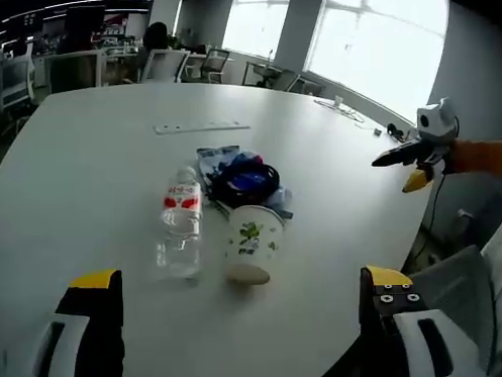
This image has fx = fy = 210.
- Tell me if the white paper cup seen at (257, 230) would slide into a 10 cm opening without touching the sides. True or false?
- true
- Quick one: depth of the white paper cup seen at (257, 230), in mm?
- I'd estimate 246 mm.
